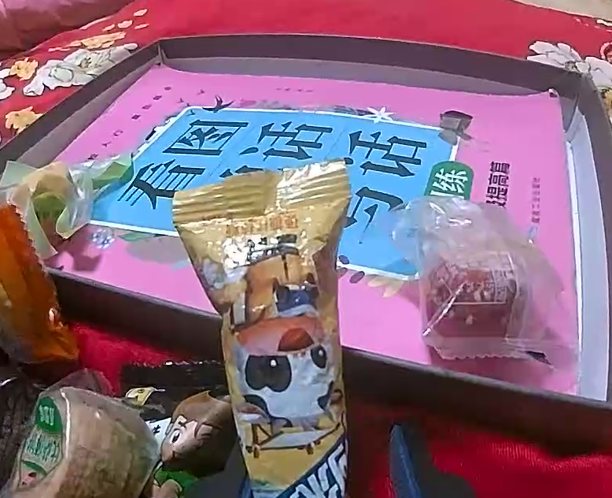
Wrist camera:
[request] At what distance from the camera does the spot at (303, 377) appear? Roughly is fine.
[reply] The depth is 9 cm.
[request] I'd like the distance from the camera to the spot at (162, 257). Roughly is fine.
[reply] It's 19 cm away.
[request] how far is the spot at (314, 41) from the spot at (233, 72) in real life
Roughly is fine.
[reply] Estimated: 6 cm.
[request] Need depth of the spot at (443, 26) from the camera. Roughly is fine.
[reply] About 40 cm.
[request] Please tell me the depth of the spot at (233, 72) as seen from the camera. Roughly is fine.
[reply] Looks like 32 cm.
[request] What's the z-distance of the spot at (375, 134) from the camera? Roughly is fine.
[reply] 24 cm, roughly.
[request] Give me the range from the camera to the spot at (225, 120). Roughly is fine.
[reply] The spot at (225, 120) sits about 28 cm away.
